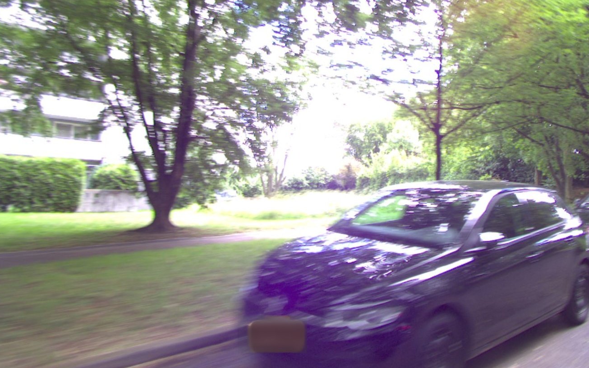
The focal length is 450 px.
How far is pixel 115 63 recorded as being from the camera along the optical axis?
44.6 feet

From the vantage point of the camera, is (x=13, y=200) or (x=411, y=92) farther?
(x=13, y=200)

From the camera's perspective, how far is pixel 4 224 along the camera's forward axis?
1481 cm

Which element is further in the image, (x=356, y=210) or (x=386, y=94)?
(x=386, y=94)

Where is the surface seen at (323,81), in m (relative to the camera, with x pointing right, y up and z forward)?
(0.77, 2.62, 11.74)

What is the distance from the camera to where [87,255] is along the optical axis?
8.97 m

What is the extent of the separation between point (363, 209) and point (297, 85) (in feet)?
28.1

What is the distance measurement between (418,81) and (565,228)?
24.8ft

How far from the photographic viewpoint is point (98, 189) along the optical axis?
929 inches

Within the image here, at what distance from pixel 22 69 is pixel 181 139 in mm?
5964

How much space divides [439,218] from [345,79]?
26.8ft

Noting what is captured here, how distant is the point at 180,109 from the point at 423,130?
7322 mm

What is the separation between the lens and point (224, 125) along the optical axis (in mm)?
14361

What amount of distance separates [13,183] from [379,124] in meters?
58.4

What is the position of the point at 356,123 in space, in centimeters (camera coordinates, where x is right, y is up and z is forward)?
(1022, 947, 7175)

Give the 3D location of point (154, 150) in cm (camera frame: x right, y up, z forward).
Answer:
(-410, 96, 1348)

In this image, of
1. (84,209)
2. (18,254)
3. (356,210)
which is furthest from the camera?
(84,209)

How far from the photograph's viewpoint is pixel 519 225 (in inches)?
159

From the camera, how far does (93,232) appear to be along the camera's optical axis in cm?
1278

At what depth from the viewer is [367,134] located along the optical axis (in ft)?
236

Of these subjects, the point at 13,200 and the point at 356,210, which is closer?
the point at 356,210

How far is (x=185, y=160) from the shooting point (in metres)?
14.8

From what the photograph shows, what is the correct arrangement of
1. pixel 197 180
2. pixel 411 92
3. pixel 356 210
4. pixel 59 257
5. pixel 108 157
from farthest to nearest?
1. pixel 108 157
2. pixel 197 180
3. pixel 411 92
4. pixel 59 257
5. pixel 356 210
